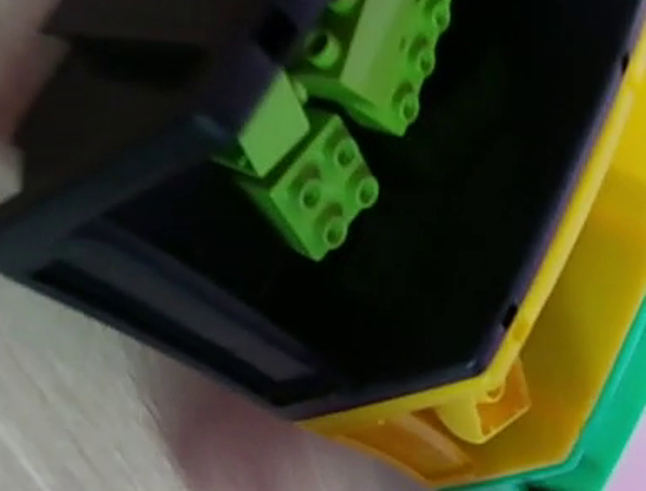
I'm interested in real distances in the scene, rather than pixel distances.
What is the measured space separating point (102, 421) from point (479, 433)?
0.123 meters

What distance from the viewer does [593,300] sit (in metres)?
0.293

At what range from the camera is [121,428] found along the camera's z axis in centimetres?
20.4

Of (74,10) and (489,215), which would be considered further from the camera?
(489,215)

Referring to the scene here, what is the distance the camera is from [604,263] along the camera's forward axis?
0.973 ft

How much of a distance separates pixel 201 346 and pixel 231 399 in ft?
0.244

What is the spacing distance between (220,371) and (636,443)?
1.957 feet

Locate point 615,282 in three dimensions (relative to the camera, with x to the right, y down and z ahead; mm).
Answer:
(131, 13, 292)

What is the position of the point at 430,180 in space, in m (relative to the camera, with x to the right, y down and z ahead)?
(0.033, -0.020, 0.212)

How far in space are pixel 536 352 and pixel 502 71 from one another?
0.133m

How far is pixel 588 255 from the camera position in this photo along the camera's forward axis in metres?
0.303

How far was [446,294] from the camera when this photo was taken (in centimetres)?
19.2

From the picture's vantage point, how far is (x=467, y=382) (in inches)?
7.29

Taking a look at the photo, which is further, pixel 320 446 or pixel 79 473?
pixel 320 446

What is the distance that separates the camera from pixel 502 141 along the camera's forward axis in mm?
203

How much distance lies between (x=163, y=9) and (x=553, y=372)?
23.4 centimetres

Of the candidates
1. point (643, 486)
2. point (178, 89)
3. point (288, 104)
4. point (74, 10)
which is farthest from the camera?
point (643, 486)

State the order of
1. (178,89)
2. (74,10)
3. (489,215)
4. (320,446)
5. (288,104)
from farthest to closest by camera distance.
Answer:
(320,446) → (489,215) → (288,104) → (74,10) → (178,89)

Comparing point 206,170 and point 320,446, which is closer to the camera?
point 206,170

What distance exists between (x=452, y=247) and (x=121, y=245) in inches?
3.93

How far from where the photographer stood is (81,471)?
19.7 centimetres

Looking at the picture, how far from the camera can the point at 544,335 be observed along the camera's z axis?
0.297m

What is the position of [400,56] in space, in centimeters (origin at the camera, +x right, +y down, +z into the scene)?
(2.4, -5.5, 20.0)
